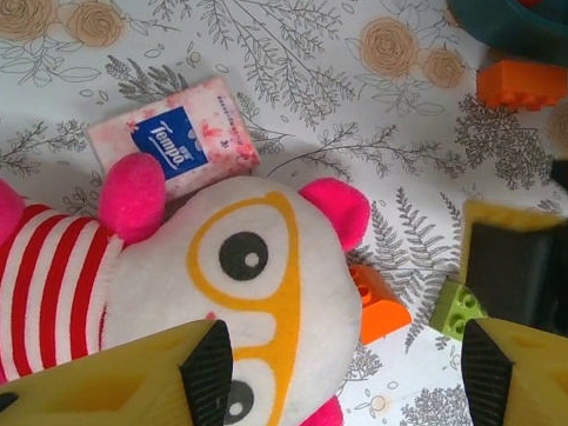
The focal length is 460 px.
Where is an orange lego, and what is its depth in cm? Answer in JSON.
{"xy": [522, 84], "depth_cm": 28.5}
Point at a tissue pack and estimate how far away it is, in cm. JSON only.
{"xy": [173, 140], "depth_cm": 23.5}
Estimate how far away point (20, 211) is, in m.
0.199
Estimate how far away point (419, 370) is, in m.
0.286
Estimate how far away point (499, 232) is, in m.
0.186
